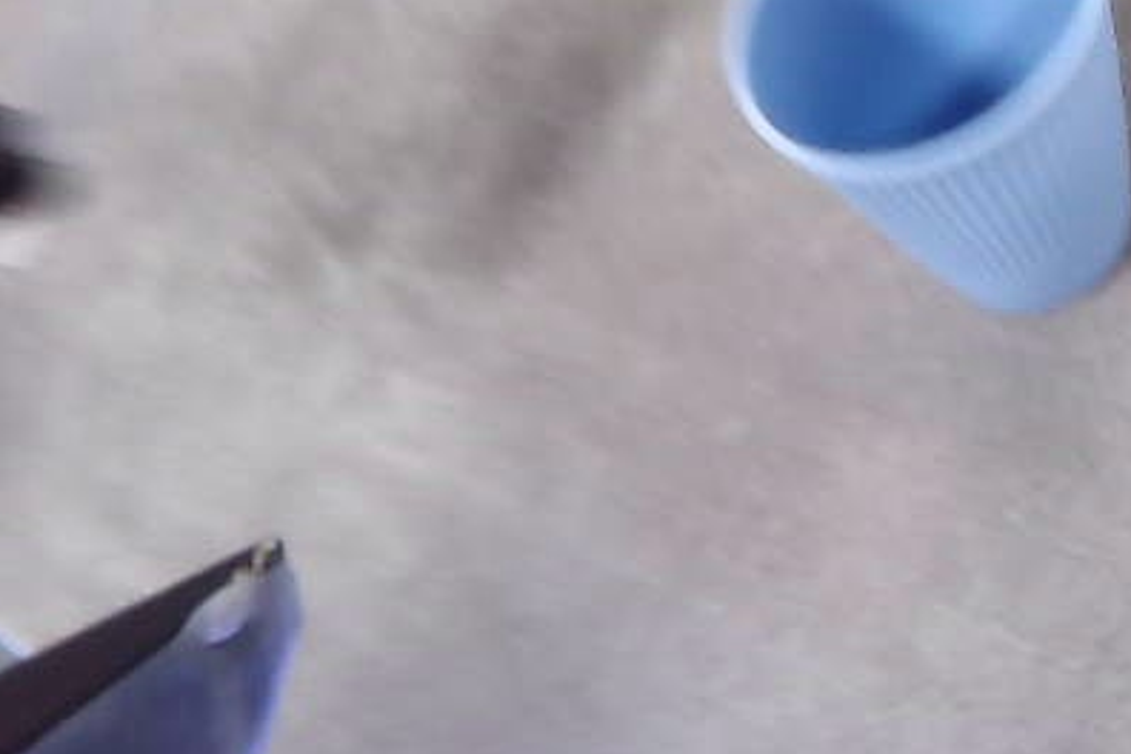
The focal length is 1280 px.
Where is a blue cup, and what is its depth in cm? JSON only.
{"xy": [921, 38], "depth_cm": 32.8}
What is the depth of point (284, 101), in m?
0.515
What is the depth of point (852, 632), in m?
0.332
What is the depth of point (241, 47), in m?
0.541
